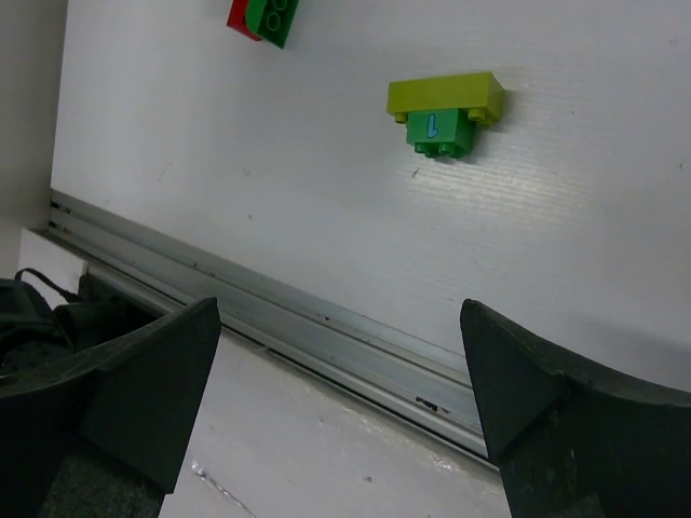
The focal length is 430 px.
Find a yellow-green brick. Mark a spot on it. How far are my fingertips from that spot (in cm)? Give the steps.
Where the fingertips would meet: at (338, 310), depth ≈ 14.9 cm
Yellow-green brick: at (476, 92), depth ≈ 23.4 cm
Forward = object depth − fingertip depth = 23.4 − 14.9 = 8.5 cm
Right of the fingertips ≈ 7.3 cm
Down from the fingertips ≈ -11.0 cm
Straight-line distance = √(forward² + right² + down²) = √(8.5² + 7.3² + (-11.0)²) = 15.7 cm
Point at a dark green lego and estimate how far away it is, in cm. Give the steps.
Position in the image: (439, 132)
Opposite edges: (407, 131), (474, 134)
Span in the image = √((474 − 407)² + (134 − 131)²) = 67 px
Actual span ≈ 4.1 cm
Distance from the camera = focal length × actual span / span in the image = 430 × 4.1 / 67 = 26.3 cm
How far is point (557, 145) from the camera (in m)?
0.240
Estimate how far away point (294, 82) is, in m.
0.345
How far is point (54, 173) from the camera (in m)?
0.588
